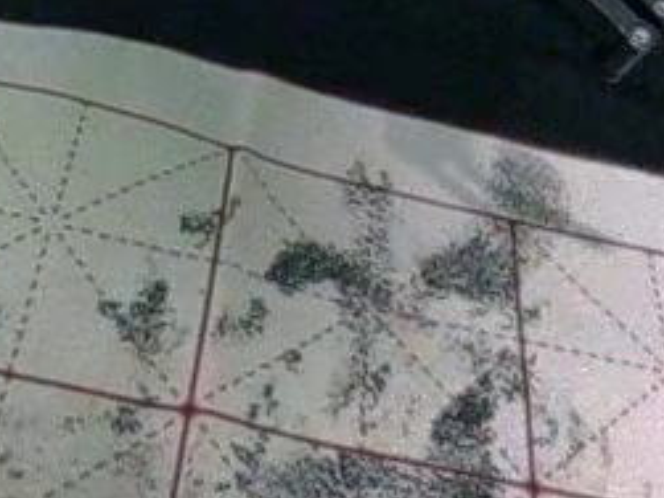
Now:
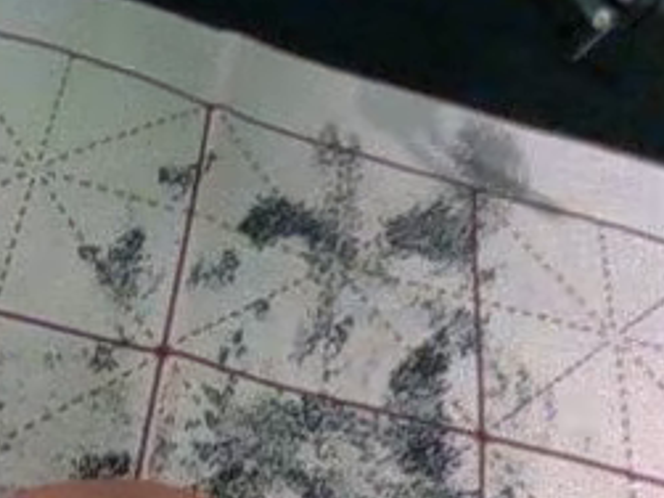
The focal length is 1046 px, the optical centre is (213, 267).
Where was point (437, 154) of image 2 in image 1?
[473, 188]
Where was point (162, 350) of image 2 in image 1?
[188, 409]
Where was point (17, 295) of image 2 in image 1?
[34, 356]
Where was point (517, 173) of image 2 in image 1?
[558, 203]
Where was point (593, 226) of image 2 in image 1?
[643, 255]
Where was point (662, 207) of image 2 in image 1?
out of view
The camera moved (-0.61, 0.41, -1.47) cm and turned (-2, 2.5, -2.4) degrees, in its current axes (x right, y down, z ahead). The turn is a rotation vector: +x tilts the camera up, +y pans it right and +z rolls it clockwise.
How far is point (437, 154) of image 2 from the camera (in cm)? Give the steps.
Same point in image 1: (473, 188)
Lens distortion: small
Without the rotation = (473, 188) rotated by (2, -2.5, 2.4) degrees = (430, 162)
Parallax in y = 162 - 154 = 8 px, too small to triangulate
Depth: about 37.4 cm
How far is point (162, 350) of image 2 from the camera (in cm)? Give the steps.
Same point in image 1: (188, 409)
Lens distortion: small
Without the rotation = (188, 409) rotated by (2, -2.5, 2.4) degrees = (137, 370)
Parallax in x = 137 - 162 = -25 px
Pixels from centre = 137 - 213 = -76 px
Depth = (focal length * move right - pixels from centre * move ahead) / parallax = (1046 * (-0.61) - (-76) * (-1.47)) / (-25) = (-638.06 - 111.72) / (-25) = -749.78 / (-25) = 30.0 cm
